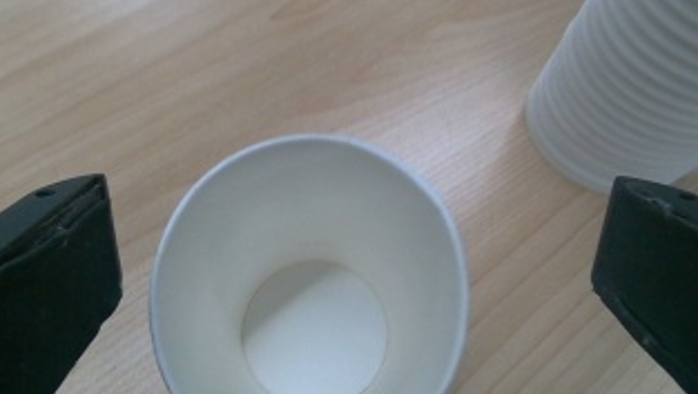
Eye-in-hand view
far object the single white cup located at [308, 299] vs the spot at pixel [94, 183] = single white cup located at [308, 299]
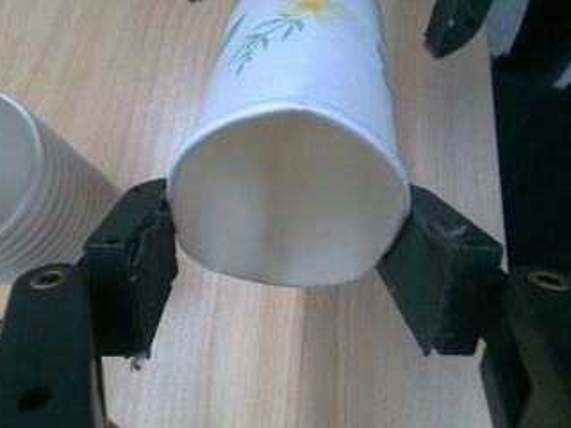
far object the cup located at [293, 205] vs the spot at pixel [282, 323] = spot at pixel [282, 323]
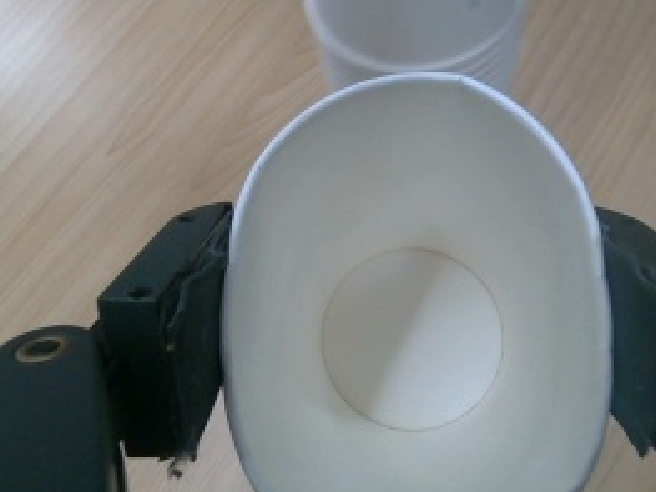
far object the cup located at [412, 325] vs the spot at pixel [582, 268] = cup located at [412, 325]
